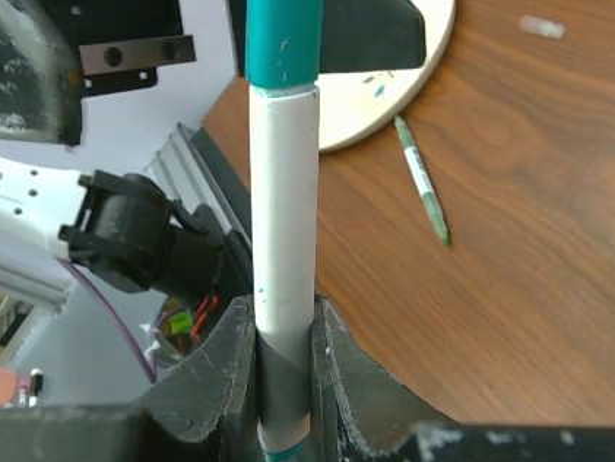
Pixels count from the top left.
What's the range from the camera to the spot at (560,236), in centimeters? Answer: About 33.1 cm.
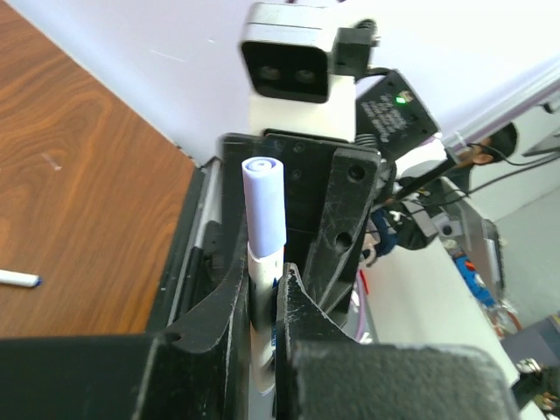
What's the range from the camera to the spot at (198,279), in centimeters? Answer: About 47.3 cm.
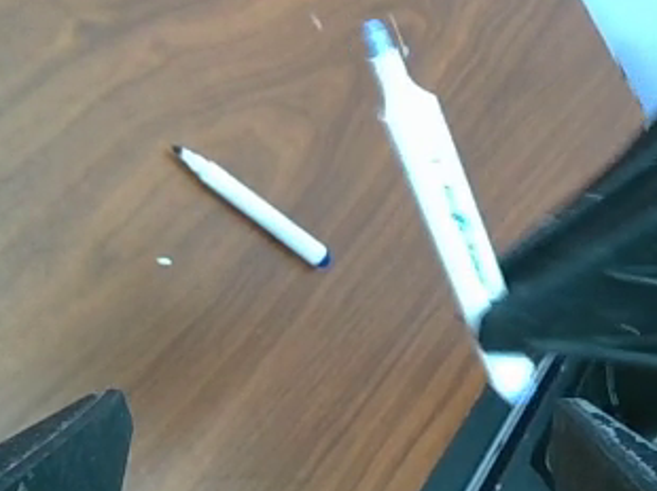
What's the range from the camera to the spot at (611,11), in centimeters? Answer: About 68.3 cm.
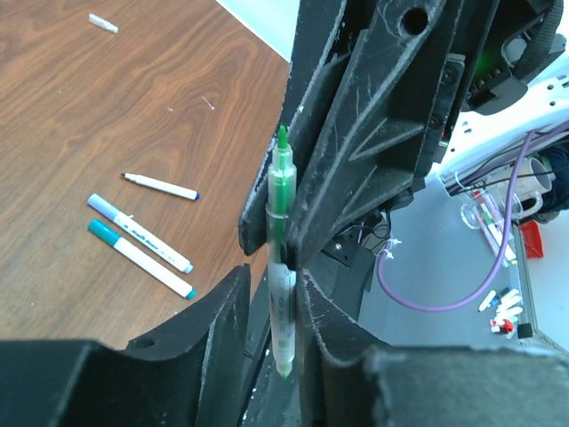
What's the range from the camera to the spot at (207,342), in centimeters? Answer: About 7.4 cm.
